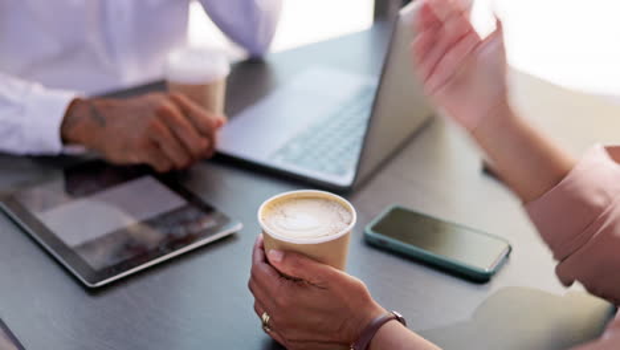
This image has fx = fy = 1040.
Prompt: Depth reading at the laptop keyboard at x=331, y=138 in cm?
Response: Approximately 131.2 centimetres.

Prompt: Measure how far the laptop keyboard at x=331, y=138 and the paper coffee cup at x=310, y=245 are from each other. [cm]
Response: Approximately 38.6 centimetres.

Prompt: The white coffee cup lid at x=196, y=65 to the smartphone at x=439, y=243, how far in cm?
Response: Approximately 38.7 centimetres.

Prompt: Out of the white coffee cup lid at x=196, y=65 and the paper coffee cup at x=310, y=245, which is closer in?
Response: The paper coffee cup.

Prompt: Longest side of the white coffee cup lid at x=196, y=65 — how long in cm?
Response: Approximately 7.8 centimetres.

